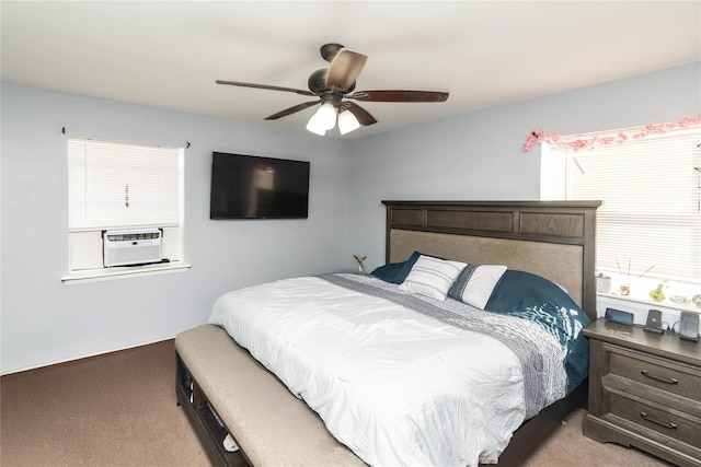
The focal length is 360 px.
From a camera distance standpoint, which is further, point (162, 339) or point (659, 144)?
point (162, 339)

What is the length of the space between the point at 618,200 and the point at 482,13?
6.10 feet

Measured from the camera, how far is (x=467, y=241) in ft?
11.6

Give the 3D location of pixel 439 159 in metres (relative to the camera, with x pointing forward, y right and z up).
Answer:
(3.89, 0.97, 0.81)

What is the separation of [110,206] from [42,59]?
145 centimetres

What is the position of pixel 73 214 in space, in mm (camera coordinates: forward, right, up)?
(3320, -2560, 172)

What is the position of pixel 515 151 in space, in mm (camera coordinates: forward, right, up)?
(3234, 1486, 741)

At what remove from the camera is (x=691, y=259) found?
2.39 meters

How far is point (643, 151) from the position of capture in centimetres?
259

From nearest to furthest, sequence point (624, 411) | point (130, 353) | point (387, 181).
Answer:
point (624, 411) < point (130, 353) < point (387, 181)

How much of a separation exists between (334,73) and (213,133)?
2697 mm

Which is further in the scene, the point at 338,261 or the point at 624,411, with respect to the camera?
the point at 338,261

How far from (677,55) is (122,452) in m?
4.14

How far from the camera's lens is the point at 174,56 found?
2324 mm

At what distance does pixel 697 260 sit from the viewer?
2.37 meters

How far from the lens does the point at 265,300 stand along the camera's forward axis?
8.71 ft

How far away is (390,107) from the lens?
344cm

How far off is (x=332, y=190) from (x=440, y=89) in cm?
245

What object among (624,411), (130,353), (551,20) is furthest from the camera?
(130,353)

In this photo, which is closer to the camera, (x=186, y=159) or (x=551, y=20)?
(x=551, y=20)

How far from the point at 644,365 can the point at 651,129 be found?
159cm

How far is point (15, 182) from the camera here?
298 centimetres

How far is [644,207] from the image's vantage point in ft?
8.48
